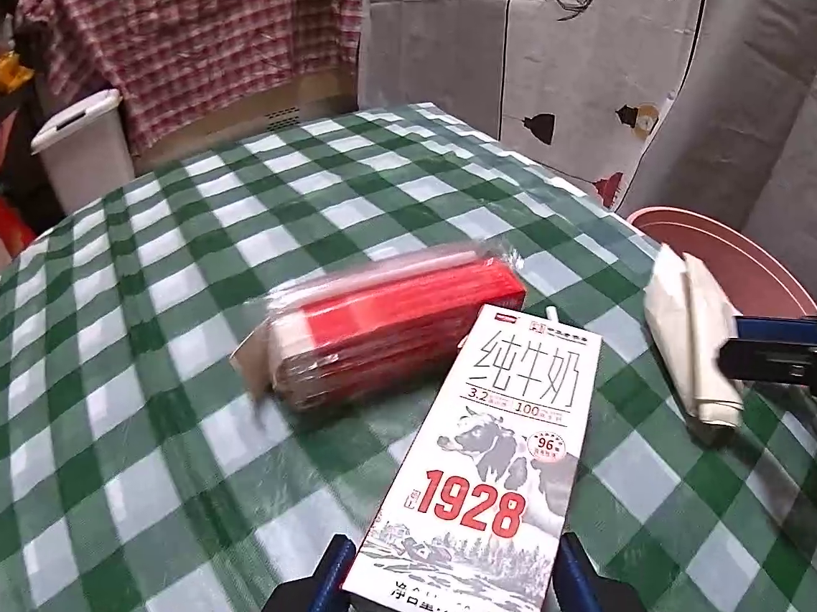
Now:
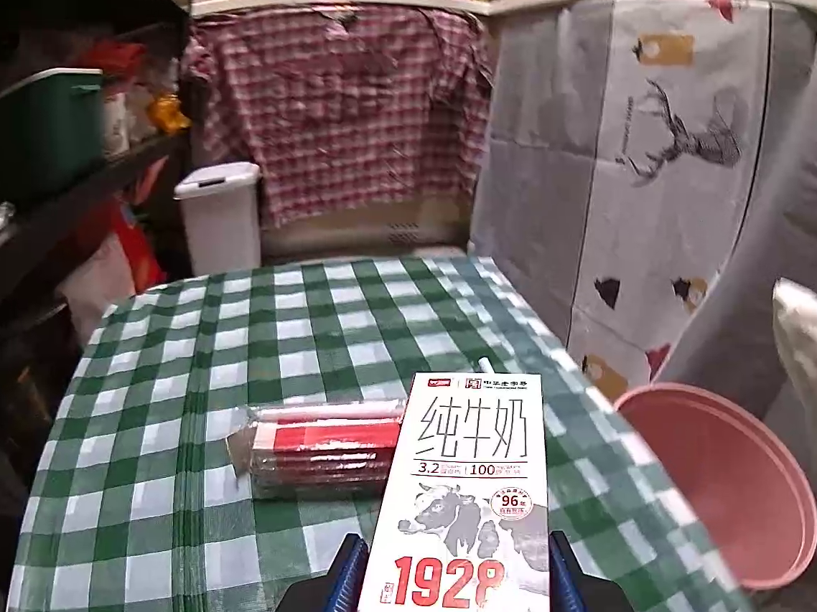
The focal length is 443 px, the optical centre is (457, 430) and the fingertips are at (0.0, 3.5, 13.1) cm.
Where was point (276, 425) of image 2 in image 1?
[303, 315]
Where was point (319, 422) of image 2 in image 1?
[363, 295]
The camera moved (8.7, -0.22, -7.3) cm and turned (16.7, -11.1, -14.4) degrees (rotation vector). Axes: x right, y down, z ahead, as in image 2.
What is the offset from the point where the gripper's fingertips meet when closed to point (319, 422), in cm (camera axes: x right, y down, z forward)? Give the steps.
Match in image 1: (363, 295)
Lens distortion: small
With the camera's turn undone = (363, 295) rotated by (-16.7, 11.1, 14.4) degrees = (471, 421)
Parallax in x = 471 - 319 = 152 px
Pixels from centre = 471 - 457 = 14 px
Depth = (focal length × move right - pixels from centre × move ahead) / parallax = (443 × 8.7 - 14 × (-7.3)) / 152 = (3854.1 - (-102.2)) / 152 = 3956.3 / 152 = 26.0 cm
Right of the camera ≈ -8.4 cm
Down from the camera ≈ -0.5 cm
From the fingertips = (right, down, depth) - fingertips = (-8.4, -0.5, 26.0) - (0.0, 3.5, 13.1) = (-8.4, -4.0, 12.9) cm
Would closing now pinch that exact spot? no
